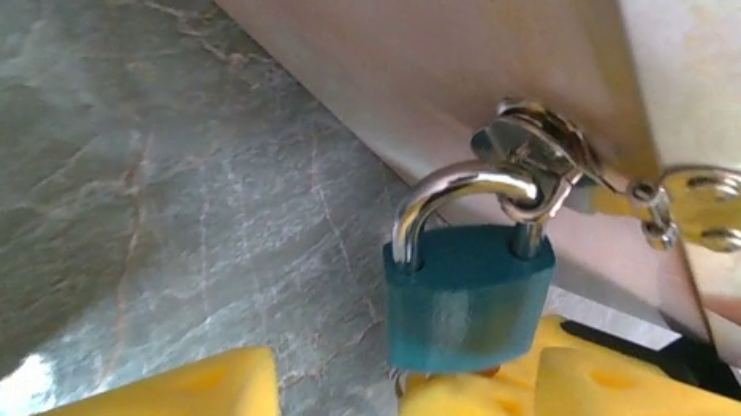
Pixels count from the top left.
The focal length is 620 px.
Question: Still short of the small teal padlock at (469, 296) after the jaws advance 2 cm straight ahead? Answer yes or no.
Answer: No

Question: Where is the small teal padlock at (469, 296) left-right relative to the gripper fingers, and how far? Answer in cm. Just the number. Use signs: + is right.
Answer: 1.0

